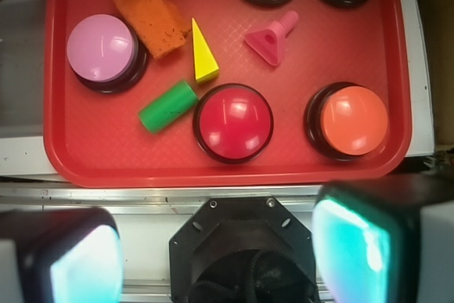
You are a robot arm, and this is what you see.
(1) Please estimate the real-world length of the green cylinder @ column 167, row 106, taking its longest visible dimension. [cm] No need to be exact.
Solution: Roughly 6 centimetres
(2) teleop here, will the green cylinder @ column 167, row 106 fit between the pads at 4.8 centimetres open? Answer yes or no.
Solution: Yes
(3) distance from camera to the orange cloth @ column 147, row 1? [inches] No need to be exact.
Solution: Roughly 10 inches
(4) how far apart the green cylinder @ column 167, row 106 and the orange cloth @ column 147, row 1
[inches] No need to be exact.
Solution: Roughly 4 inches
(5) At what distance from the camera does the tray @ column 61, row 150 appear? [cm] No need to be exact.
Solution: Roughly 28 centimetres
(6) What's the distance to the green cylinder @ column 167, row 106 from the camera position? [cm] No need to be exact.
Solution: Roughly 26 centimetres
